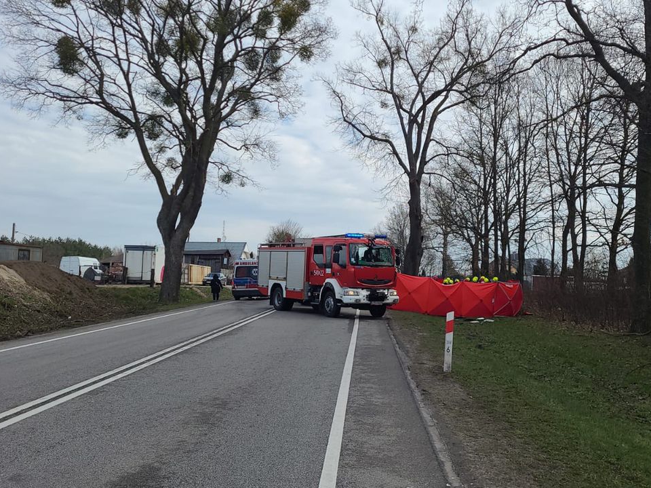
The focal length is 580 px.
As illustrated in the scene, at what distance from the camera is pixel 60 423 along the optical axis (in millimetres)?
6254

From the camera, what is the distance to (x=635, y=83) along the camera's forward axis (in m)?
14.1

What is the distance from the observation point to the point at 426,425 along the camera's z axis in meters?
6.55

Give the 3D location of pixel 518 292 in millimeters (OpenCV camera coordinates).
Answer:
(8863, 2229, 26071)

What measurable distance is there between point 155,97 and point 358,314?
1551 cm

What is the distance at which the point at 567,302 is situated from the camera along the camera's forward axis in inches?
931

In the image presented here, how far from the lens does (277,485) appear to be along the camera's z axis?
14.8 feet

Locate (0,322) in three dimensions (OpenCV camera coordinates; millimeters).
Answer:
(-9638, 2331, 17924)

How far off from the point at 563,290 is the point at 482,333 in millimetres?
8484

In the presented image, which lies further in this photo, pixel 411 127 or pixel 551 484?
pixel 411 127

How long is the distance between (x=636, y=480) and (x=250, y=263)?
106 feet

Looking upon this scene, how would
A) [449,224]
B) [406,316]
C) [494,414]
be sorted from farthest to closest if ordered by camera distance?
1. [449,224]
2. [406,316]
3. [494,414]

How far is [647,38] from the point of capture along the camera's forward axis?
45.3 ft

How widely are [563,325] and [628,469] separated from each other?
56.4 ft

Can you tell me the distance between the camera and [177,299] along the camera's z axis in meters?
30.8

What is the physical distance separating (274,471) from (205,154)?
26.4 meters

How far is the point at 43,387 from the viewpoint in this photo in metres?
8.20

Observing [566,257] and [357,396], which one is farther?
[566,257]

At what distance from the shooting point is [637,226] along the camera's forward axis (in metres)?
15.1

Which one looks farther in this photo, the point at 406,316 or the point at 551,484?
the point at 406,316

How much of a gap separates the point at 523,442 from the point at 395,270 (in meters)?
15.8

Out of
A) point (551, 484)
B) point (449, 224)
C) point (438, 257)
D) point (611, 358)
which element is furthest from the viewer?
point (438, 257)

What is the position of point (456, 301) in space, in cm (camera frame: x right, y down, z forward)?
(559, 245, 2448)
